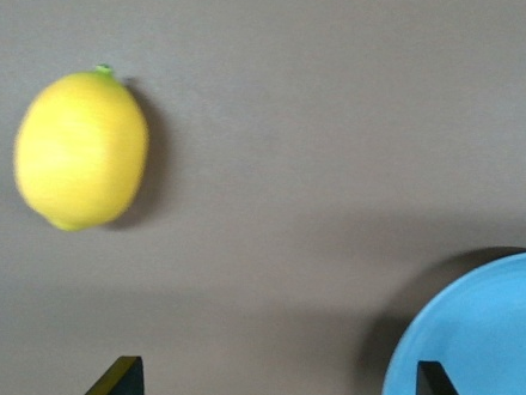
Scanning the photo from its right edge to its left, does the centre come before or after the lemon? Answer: before
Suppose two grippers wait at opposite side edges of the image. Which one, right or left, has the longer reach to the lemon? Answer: right
